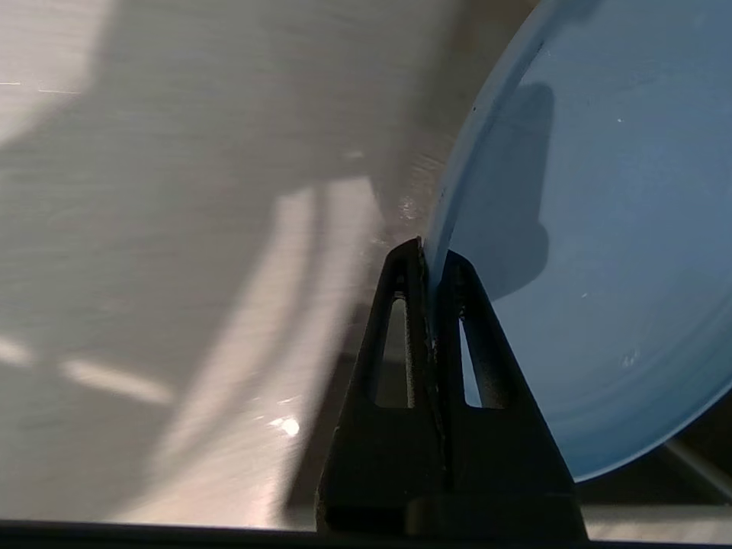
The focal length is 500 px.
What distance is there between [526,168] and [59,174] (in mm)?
160

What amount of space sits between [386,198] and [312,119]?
0.164 ft

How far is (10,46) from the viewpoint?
0.161 meters

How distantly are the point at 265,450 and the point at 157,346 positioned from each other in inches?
3.21

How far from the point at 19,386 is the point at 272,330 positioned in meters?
0.102

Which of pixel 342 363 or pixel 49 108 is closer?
pixel 49 108

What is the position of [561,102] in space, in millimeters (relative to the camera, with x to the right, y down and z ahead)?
(56, -49, 141)

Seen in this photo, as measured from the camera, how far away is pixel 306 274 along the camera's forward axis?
0.230 meters

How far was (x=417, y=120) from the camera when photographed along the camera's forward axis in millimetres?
226

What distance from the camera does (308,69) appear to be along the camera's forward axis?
199 millimetres

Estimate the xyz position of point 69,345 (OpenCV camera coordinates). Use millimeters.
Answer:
(-119, 29, 199)

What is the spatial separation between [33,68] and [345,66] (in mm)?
110

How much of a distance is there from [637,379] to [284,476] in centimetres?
18.1

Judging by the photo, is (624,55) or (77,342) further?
(77,342)

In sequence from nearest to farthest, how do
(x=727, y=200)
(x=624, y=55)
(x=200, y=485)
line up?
(x=624, y=55), (x=727, y=200), (x=200, y=485)

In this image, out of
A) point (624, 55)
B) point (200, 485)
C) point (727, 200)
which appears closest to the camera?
point (624, 55)

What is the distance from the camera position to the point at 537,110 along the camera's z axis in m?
0.139

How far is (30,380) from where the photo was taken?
198 mm

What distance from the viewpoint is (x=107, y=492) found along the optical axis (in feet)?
0.745

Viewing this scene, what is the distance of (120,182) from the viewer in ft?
0.613

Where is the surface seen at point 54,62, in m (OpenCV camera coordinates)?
(-0.104, -0.071, 0.167)

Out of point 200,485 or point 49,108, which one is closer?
point 49,108

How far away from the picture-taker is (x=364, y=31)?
20.3cm
